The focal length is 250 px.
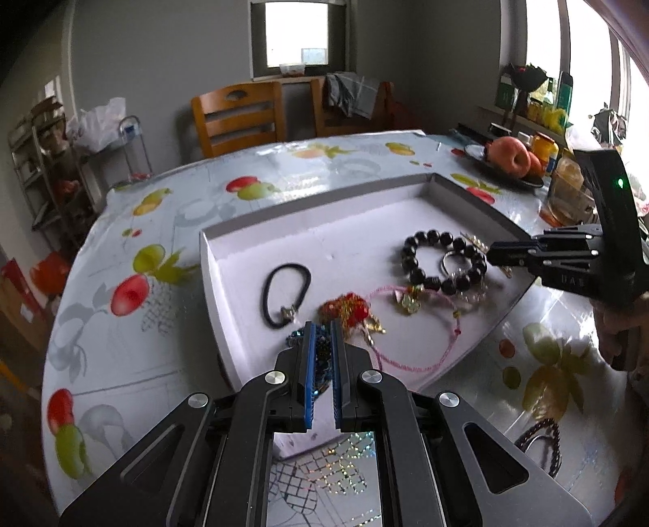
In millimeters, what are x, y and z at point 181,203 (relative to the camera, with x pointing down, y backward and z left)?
(-96, -319, 212)

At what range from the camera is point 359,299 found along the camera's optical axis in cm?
17.0

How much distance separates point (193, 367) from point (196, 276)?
0.309 feet

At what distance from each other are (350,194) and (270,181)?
154 millimetres

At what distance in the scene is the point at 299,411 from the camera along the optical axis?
67 mm

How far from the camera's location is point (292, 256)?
229 mm

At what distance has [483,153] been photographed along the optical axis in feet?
1.470

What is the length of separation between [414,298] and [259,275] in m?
0.130

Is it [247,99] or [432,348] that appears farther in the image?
[247,99]

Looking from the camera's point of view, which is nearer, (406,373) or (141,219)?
(406,373)

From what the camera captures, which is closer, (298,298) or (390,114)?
(298,298)

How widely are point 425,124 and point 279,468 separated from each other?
1478 mm

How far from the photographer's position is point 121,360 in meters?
0.145

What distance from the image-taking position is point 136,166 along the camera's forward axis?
0.843 metres

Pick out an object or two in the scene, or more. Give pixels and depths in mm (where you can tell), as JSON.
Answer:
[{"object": "dark blue beaded bracelet", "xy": [323, 352]}, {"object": "black hair tie", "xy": [284, 295]}, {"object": "black bead bracelet", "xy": [441, 259]}, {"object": "pink cord bracelet", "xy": [405, 324]}, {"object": "shallow white tray", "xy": [324, 227], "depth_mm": 260}]

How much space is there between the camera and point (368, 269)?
0.711ft

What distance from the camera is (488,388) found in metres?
0.134

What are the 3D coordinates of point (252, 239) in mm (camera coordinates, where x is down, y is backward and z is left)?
(-27, -232, 70)
